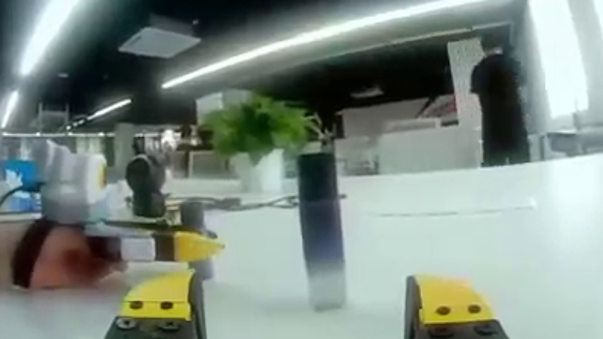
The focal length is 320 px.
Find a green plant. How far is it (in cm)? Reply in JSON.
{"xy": [260, 125], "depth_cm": 94.3}
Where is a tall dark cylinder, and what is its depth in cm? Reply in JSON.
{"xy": [321, 221], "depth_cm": 22.1}
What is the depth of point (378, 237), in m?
0.41
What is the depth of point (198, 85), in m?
4.92
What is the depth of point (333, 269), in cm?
21.9
